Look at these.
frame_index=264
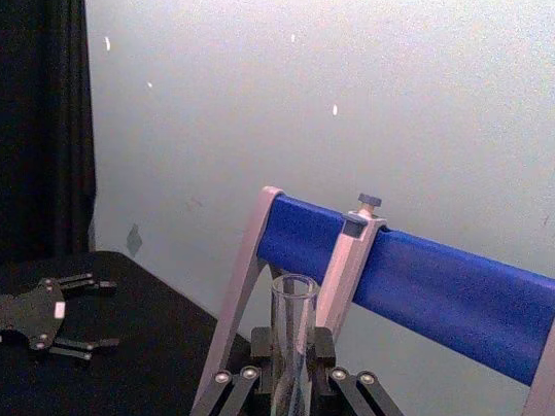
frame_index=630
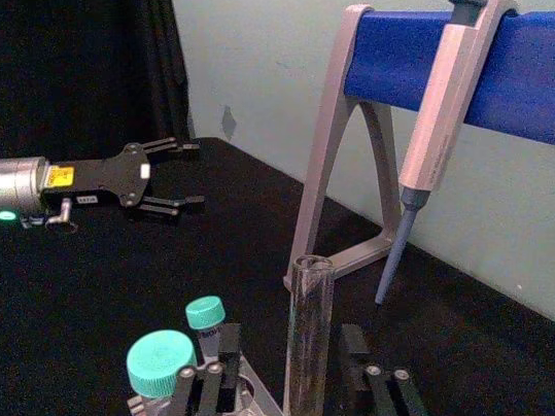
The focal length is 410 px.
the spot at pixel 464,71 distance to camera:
23.9 centimeters
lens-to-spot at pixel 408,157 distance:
26.5 centimeters
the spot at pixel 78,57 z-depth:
86.8 centimeters
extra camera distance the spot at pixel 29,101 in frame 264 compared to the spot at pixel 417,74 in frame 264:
47.0 centimeters
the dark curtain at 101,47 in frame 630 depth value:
88.9 centimeters
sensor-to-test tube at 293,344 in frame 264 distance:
14.0 centimeters
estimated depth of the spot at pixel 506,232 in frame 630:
40.0 centimeters
